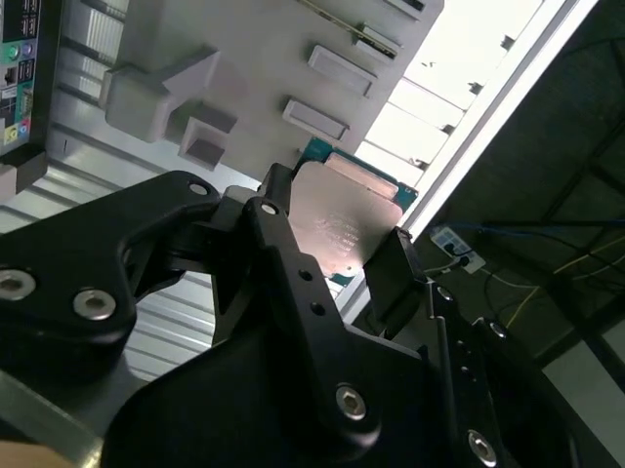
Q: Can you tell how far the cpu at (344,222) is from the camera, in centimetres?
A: 14.5cm
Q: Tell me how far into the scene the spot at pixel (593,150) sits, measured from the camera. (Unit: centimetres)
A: 118.1cm
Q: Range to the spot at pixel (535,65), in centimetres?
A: 31.7cm
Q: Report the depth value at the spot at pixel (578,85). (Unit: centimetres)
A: 108.8cm
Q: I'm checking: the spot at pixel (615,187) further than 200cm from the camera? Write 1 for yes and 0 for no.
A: 0
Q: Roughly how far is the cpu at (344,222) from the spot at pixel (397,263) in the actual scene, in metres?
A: 0.025m
